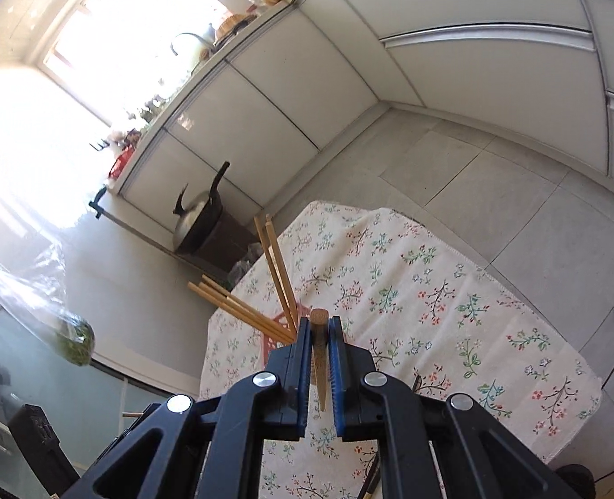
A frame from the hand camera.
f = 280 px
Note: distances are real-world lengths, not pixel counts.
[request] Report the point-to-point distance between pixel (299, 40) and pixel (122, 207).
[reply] About 111.1cm, straight-line.
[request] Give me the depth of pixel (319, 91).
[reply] Around 112.8cm.
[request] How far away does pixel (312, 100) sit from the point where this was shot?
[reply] 114.8cm or so.
